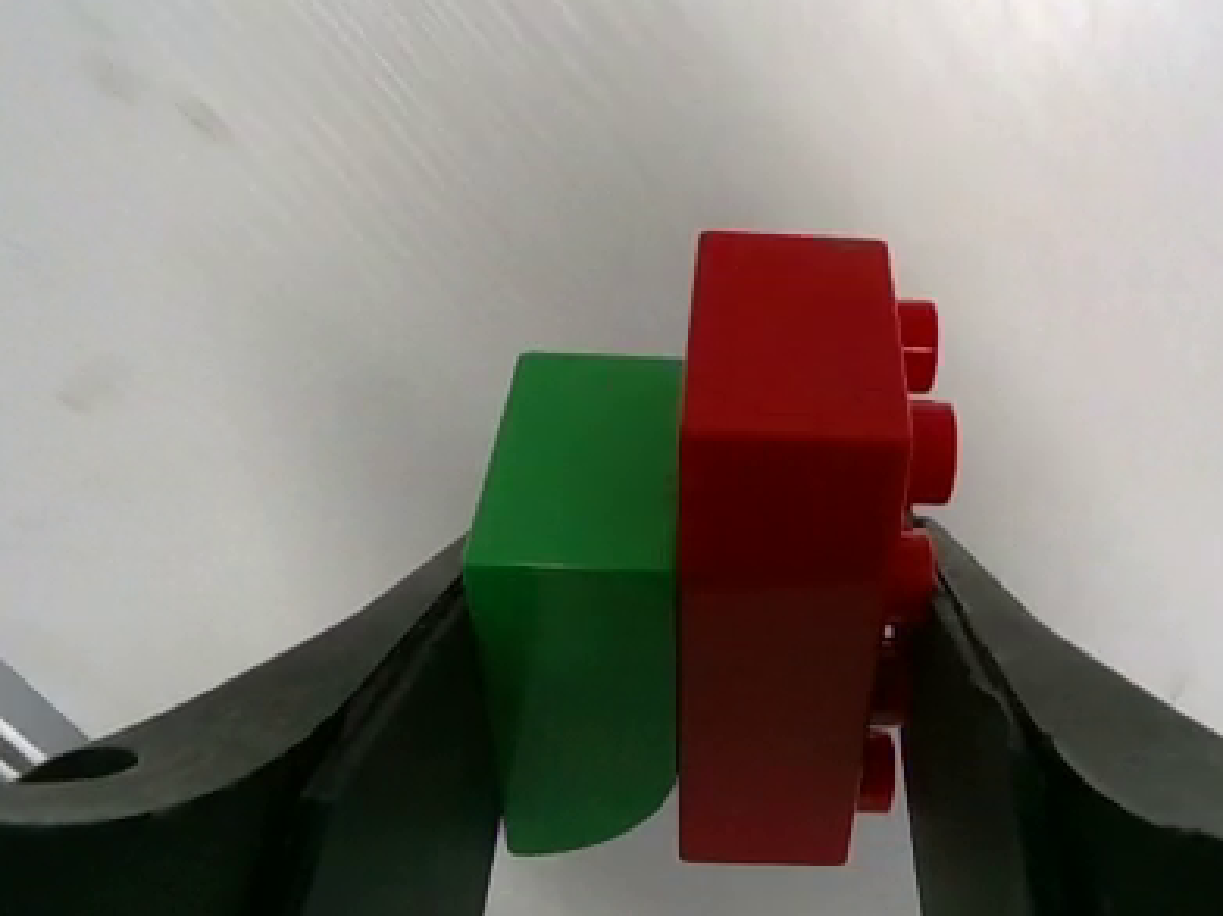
Knock the red lego located at column 808, row 451 into the green brick located at column 570, row 595: which way does the green brick located at column 570, row 595 go on camera, left or right? -> left
Which side of the red lego located at column 808, row 451 would you tap to send it away from the middle of the picture, right or left? -> left
Pushing a blind up over this picture from the bottom, which disappears first: the red lego located at column 808, row 451 or the green brick located at column 570, row 595? -> the green brick
